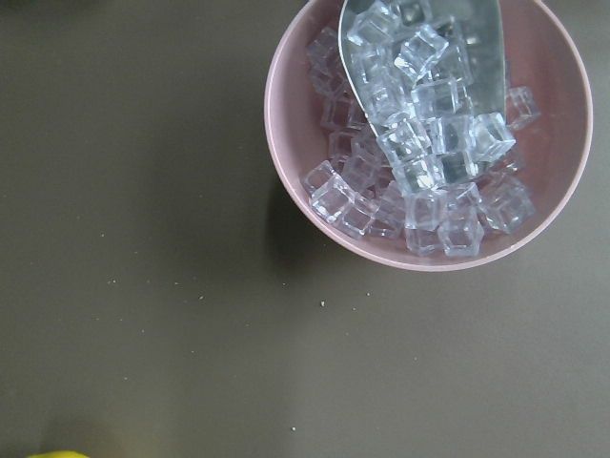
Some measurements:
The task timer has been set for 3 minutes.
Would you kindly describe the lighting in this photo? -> Rather dim, with soft shadows
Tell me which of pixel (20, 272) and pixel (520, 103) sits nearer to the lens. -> Pixel (520, 103)
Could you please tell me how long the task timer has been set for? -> 3 minutes
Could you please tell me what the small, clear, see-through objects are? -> Ice cubes, possibly artificial ones
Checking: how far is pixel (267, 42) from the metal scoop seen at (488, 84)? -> 19 cm
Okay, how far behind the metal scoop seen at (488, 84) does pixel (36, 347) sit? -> 8 cm
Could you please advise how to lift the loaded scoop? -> Keep it level and lift slowly
